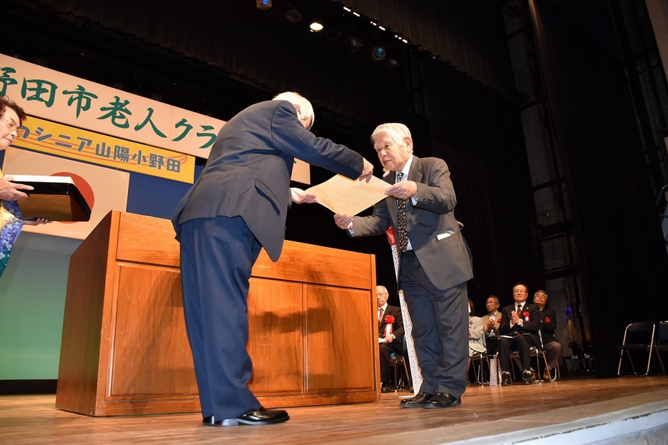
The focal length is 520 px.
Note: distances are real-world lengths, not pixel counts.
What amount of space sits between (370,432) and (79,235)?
15.5ft

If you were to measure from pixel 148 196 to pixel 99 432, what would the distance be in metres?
4.41

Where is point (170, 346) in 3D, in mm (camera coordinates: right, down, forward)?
(-703, 532, 2240)

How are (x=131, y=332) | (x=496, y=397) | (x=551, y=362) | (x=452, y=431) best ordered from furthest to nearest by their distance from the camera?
(x=551, y=362), (x=496, y=397), (x=131, y=332), (x=452, y=431)

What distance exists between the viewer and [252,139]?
1.73 meters

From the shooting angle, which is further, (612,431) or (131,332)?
(131,332)

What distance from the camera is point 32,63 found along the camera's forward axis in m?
5.26

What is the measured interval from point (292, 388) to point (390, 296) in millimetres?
5871

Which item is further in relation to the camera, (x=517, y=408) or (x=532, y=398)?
(x=532, y=398)

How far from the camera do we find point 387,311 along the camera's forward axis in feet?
20.0

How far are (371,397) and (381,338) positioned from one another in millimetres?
3018

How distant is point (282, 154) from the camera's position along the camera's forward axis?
180 centimetres

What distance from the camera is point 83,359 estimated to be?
2266mm

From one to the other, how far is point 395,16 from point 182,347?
4827mm

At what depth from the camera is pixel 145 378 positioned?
7.00 ft

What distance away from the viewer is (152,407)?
212cm

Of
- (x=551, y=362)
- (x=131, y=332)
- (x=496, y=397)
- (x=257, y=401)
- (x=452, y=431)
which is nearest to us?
(x=452, y=431)

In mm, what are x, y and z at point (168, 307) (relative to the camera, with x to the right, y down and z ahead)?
(-724, 372, 2277)

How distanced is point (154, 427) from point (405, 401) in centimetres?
108

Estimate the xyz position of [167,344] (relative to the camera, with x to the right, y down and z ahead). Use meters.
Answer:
(-0.71, 0.52, 2.23)

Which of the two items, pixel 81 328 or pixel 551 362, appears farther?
pixel 551 362

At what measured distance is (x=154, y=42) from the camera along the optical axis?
5250mm

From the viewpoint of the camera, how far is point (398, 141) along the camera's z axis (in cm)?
241
